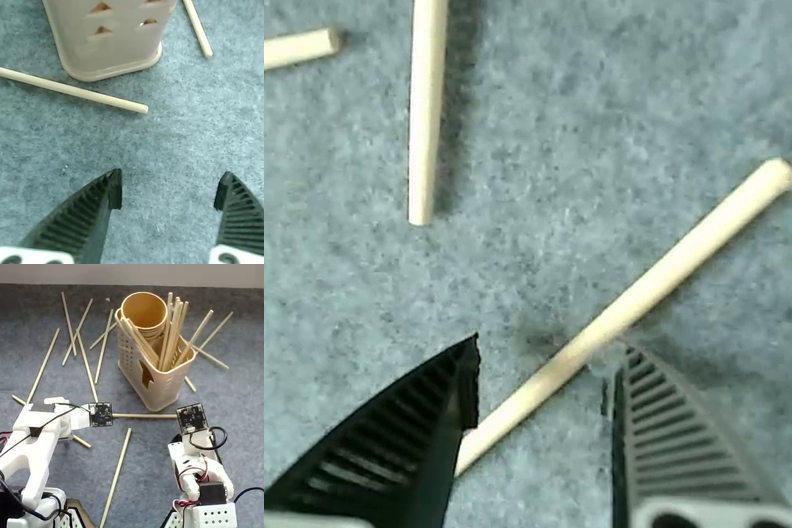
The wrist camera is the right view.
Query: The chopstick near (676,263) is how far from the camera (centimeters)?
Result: 12.8 centimeters.
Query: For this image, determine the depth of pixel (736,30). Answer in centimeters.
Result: 11.3 centimeters.
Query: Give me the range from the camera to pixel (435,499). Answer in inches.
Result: 3.9 inches.
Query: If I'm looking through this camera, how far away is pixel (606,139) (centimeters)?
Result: 12.6 centimeters.
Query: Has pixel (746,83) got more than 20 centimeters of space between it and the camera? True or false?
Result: False.
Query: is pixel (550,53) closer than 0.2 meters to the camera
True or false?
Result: True.
